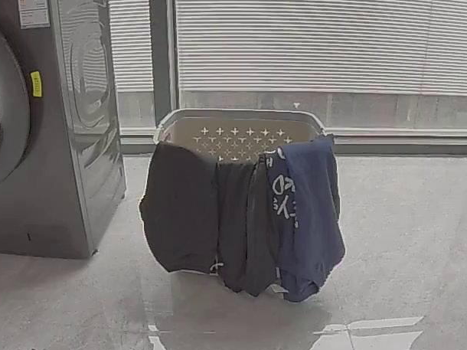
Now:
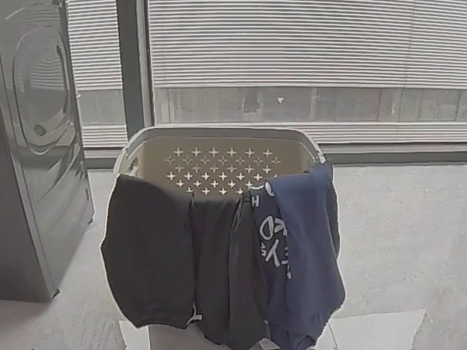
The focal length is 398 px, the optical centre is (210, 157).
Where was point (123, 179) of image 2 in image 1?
[162, 145]
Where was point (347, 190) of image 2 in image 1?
[353, 174]
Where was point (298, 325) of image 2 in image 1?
[304, 271]
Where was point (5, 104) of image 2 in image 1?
[64, 83]
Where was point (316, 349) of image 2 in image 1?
[320, 299]
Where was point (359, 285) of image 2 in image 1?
[359, 249]
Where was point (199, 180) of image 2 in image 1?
[221, 154]
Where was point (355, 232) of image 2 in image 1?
[358, 208]
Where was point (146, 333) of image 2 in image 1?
[175, 279]
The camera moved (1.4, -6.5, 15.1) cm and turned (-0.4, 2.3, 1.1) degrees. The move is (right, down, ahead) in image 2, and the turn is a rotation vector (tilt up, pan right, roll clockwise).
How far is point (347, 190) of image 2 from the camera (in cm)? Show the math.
In image 1: (353, 174)
Lens distortion: too large to triangulate
Depth by eye ≈ 129.9 cm
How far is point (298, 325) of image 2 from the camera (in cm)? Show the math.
In image 1: (304, 271)
Lens distortion: too large to triangulate
Depth by eye ≈ 65.4 cm
